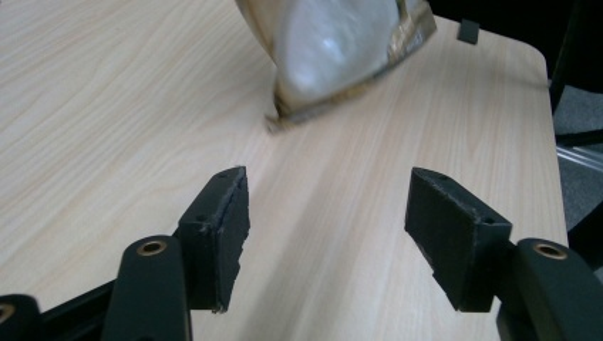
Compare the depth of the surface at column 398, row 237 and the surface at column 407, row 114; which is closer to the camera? The surface at column 398, row 237.
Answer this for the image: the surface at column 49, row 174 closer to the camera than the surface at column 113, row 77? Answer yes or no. Yes.
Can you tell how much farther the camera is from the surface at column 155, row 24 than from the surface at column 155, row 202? 105 millimetres.
